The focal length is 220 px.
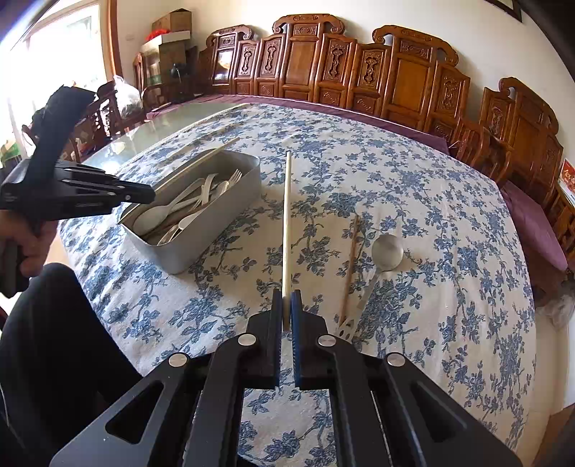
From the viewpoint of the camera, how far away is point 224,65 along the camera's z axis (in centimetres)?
133.5

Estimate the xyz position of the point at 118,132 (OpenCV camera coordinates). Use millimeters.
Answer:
(-1171, -766, 1065)

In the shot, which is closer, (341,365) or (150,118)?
(341,365)

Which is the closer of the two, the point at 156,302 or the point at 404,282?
the point at 156,302

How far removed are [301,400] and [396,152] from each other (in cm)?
56.0

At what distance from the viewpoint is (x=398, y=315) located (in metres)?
0.213

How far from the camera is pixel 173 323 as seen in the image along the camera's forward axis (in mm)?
205

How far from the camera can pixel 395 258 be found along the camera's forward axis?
254mm

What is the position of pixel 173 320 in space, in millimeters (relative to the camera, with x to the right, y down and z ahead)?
(-122, 84, 206)

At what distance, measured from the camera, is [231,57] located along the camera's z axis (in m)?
1.270

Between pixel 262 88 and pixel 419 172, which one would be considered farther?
pixel 262 88

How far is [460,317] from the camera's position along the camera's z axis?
7.96 inches

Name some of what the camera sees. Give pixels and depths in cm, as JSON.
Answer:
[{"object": "metal spoon", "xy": [386, 249], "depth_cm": 25.8}, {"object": "blue floral cloth", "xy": [431, 200], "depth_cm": 35.3}, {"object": "brown chopstick", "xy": [350, 266], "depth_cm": 25.8}, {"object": "tray", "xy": [215, 230], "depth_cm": 27.5}]

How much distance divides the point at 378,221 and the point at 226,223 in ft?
0.724

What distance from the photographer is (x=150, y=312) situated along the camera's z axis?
0.210 meters

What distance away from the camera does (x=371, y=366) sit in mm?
69

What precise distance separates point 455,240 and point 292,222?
0.272 meters

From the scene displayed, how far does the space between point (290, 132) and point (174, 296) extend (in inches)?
18.90
